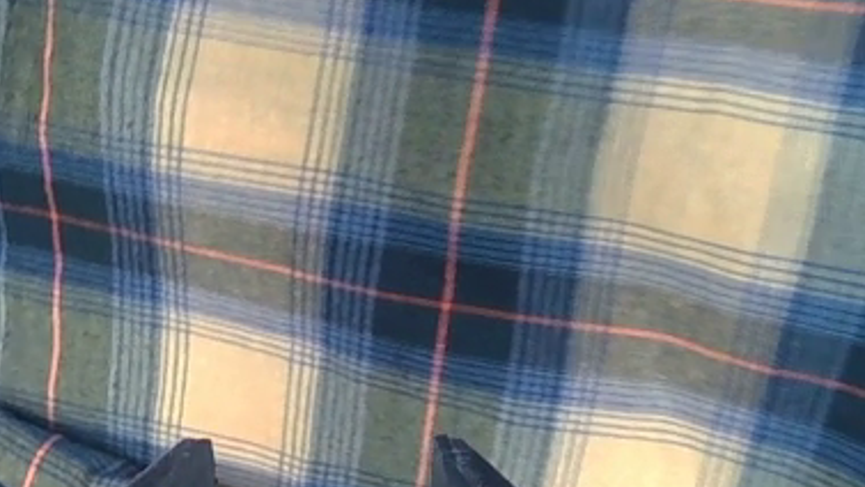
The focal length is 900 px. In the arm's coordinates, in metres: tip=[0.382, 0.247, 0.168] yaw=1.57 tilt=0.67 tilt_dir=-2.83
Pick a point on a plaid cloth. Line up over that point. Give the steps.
Plaid cloth: at (590, 127)
Where the gripper would land: (429, 304)
Gap right in the picture ≈ 0.044 m
Gap up in the picture ≈ 0.053 m
Picture right, in the arm's axes = (cos(yaw), sin(yaw)) = (cos(1.57), sin(1.57)) = (0.001, 1.000)
Picture up, in the arm's axes = (-sin(yaw), cos(yaw)) = (-1.000, 0.001)
Move = gap right × picture right + gap up × picture up = 0.044 × (0.001, 1.000) + 0.053 × (-1.000, 0.001) = (-0.053, 0.044) m
New position = tip + move = (0.382, 0.247) + (-0.053, 0.044) = (0.329, 0.291) m
Distance to move = √((-0.053)² + 0.044²) = 0.069 m
Lined up before moving (within 0.02 m)? 0.069 ≥ 0.02, so no
